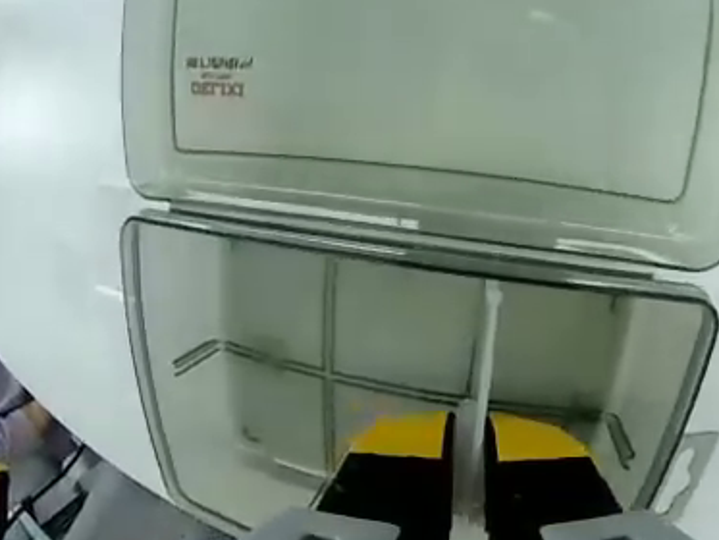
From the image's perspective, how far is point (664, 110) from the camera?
63mm

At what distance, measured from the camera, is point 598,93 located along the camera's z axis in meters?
0.068

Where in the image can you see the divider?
(482,351)

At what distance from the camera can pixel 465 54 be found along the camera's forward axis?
0.247ft

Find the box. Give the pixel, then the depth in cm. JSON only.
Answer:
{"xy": [191, 342], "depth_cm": 14.8}

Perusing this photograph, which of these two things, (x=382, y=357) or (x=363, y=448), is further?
(x=382, y=357)

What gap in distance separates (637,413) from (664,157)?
0.079 metres

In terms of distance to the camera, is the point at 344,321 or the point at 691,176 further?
the point at 344,321

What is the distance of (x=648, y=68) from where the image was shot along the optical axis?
0.061 m

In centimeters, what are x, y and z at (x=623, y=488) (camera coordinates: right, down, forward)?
(7.3, 6.9, 9.0)

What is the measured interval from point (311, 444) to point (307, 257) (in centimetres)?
8.0

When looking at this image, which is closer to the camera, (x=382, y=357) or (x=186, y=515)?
(x=382, y=357)

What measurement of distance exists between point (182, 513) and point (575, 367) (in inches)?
10.11

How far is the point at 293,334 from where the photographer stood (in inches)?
5.98

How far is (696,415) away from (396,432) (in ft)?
0.388

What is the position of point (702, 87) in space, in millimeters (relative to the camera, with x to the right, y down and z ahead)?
(71, -39, 57)

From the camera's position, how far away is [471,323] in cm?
12.9

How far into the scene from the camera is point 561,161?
0.253 feet

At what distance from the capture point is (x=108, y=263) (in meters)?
0.188
